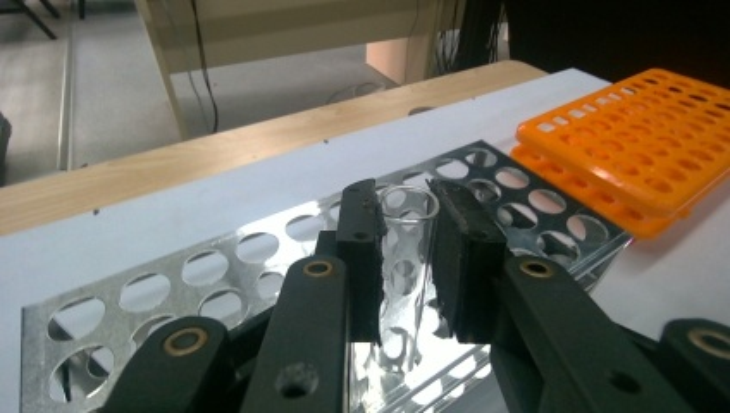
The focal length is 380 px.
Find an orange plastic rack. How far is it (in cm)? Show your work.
Pixel: (629, 147)
Edge pixels: (580, 98), (715, 185)
Size in pixels = √((715 - 580)² + (185 - 98)²) = 161 px
Actual size ≈ 12.7 cm
Distance from the camera = focal length × actual size / size in pixels = 380 × 12.7 / 161 = 30.0 cm
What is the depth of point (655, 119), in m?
0.321
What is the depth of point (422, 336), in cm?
12.5
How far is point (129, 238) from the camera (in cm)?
26.6
